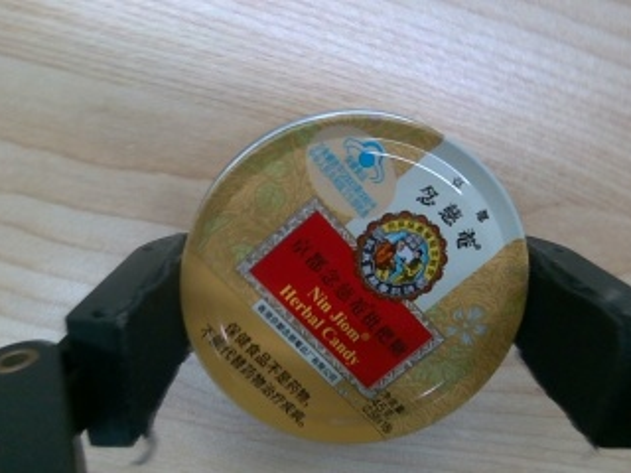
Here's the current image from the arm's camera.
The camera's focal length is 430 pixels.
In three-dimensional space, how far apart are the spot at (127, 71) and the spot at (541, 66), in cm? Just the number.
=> 9.3
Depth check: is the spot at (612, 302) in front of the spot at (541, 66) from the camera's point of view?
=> Yes.
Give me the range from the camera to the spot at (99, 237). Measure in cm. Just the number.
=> 10.4
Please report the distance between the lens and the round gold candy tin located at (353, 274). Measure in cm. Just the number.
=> 7.1
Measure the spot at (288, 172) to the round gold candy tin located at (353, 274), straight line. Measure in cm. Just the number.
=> 2.0
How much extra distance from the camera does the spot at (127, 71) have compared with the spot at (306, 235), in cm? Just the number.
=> 2.5
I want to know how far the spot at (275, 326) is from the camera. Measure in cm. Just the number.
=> 7.3
